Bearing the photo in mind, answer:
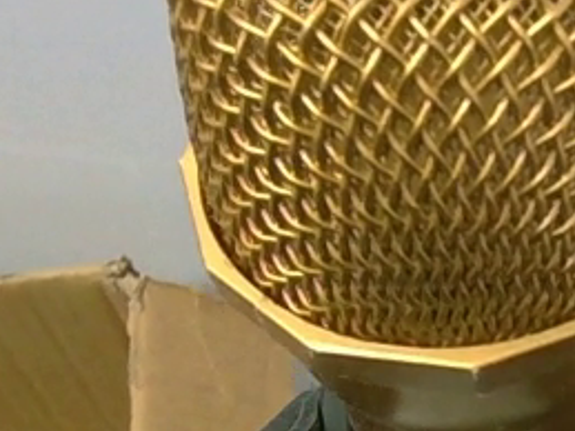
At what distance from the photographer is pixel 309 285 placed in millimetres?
88

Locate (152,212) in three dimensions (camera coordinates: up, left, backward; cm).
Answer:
(0.1, 5.1, -40.9)

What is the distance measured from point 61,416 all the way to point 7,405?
2.1 cm

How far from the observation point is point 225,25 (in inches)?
3.14

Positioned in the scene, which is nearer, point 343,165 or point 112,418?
point 343,165

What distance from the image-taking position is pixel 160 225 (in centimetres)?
41.4

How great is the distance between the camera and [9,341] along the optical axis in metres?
0.391

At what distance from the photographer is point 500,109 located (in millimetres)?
73

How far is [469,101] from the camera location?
0.073 metres

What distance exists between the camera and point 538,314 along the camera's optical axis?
0.084 metres

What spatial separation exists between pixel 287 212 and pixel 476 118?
0.062 feet

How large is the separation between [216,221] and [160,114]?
28.1cm

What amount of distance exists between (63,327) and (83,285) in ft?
0.080

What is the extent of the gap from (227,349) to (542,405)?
272 mm

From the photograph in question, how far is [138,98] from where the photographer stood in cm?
36.6

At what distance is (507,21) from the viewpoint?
7.2cm

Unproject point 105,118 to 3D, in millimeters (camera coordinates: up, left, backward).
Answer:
(34, 63, -379)

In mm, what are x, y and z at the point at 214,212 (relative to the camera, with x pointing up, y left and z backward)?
(0, 6, -92)
